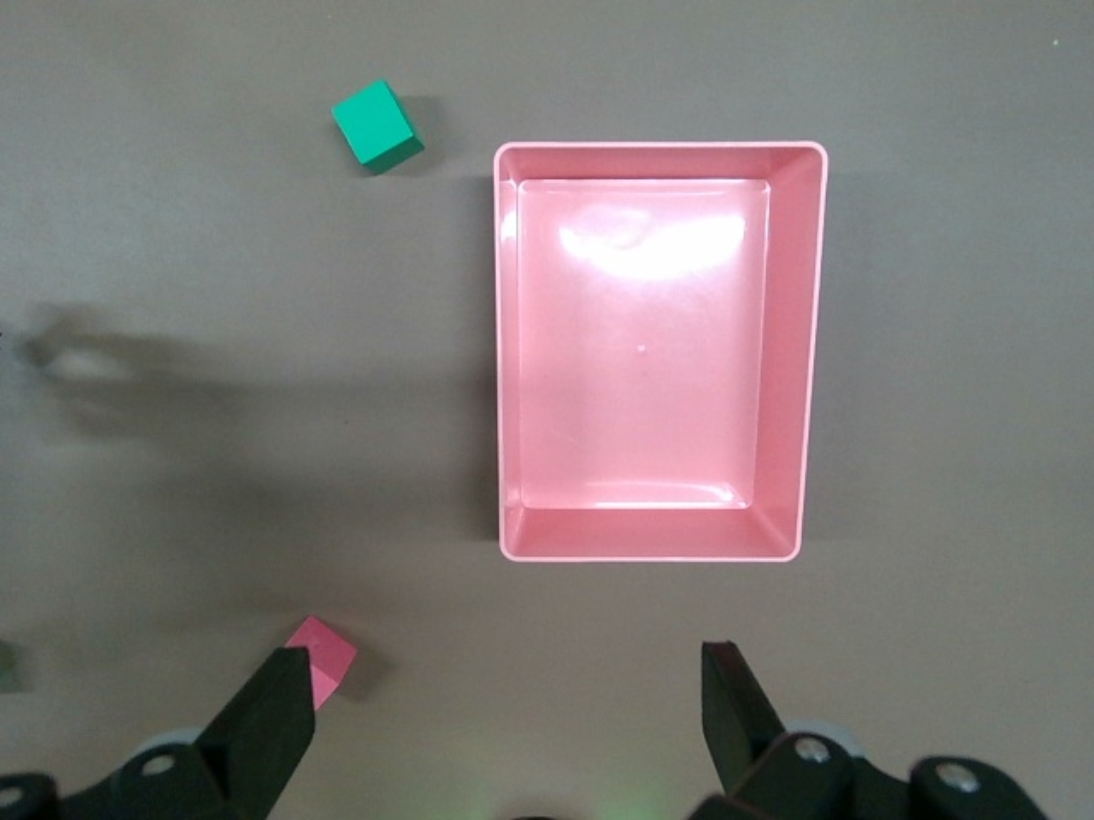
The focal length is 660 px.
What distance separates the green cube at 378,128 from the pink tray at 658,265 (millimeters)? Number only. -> 257
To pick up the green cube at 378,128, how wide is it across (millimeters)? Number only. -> 50
